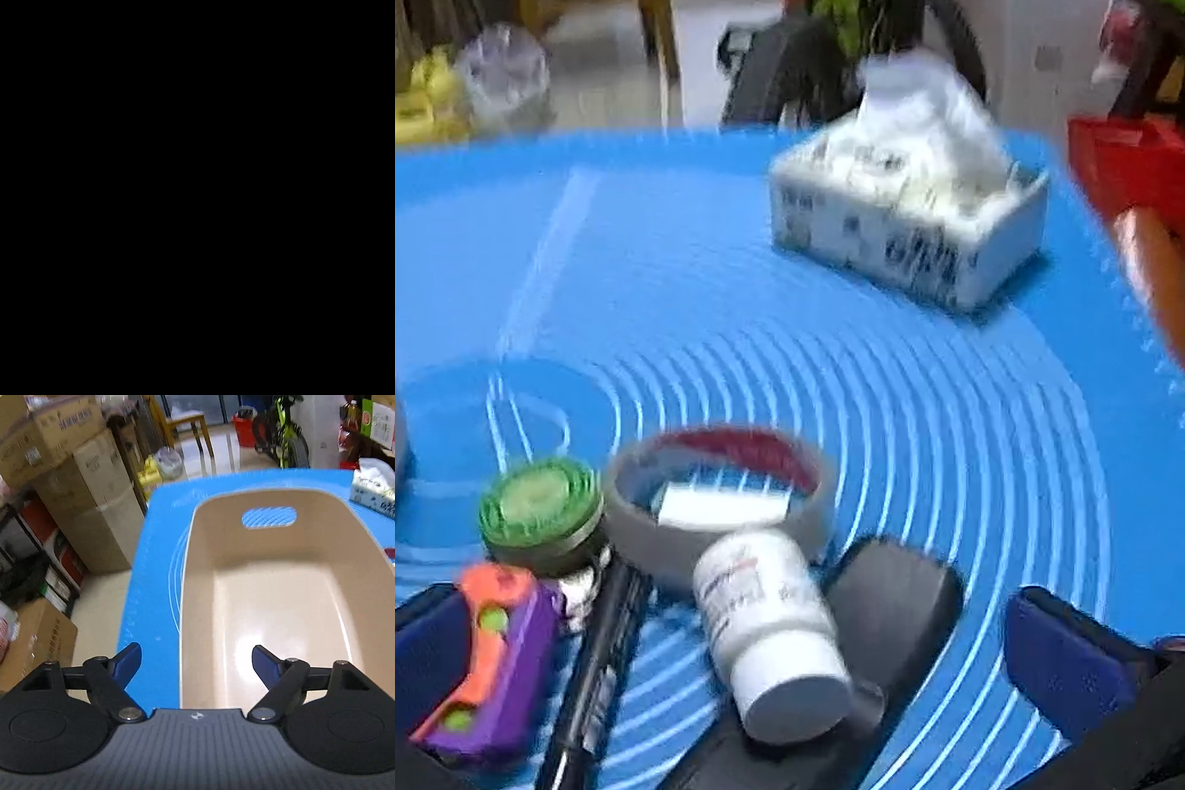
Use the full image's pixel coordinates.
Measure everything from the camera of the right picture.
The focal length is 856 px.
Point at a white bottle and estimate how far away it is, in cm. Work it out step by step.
Pixel: (772, 625)
Edges: (710, 656), (832, 618)
Span in pixels = sqrt((832 - 710)^2 + (656 - 618)^2) = 128 px
Physical span ≈ 3.7 cm
Depth = focal length * physical span / span in pixels = 856 * 3.7 / 128 = 24.7 cm
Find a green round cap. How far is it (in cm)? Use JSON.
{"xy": [538, 502], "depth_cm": 31.2}
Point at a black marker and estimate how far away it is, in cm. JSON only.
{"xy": [593, 690], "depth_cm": 25.9}
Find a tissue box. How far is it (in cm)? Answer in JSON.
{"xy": [911, 218], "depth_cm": 41.7}
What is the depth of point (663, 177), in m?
0.569
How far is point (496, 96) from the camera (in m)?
1.702
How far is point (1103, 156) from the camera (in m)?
1.000
